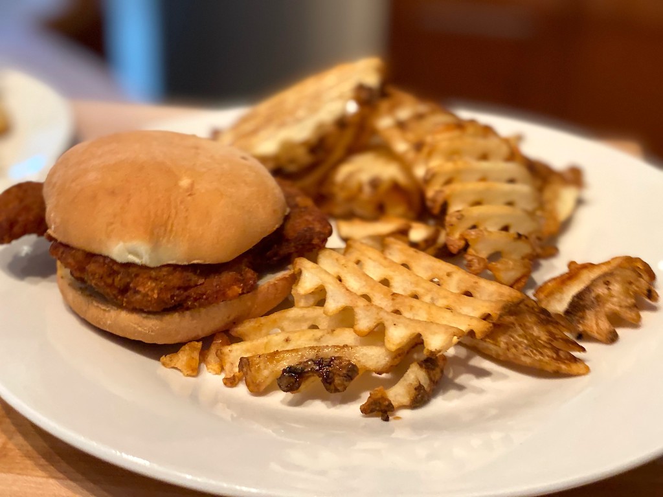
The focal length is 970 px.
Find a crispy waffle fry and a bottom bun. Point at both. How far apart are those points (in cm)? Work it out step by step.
Crispy waffle fry: pixel (368, 309), depth ≈ 37.4 cm
Bottom bun: pixel (173, 320), depth ≈ 39.1 cm
Difference across the image ≈ 7.8 cm
Depth difference = 39.1 - 37.4 = 1.7 cm
Straight-line distance = √(difference across the image² + depth difference²) = √(7.8² + 1.7²) = 8.0 cm
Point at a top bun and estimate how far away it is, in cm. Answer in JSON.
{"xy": [161, 198], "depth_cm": 39.3}
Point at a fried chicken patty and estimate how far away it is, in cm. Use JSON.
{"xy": [199, 276], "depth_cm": 39.1}
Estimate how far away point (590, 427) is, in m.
0.34
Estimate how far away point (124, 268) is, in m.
0.39
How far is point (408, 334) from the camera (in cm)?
36.3
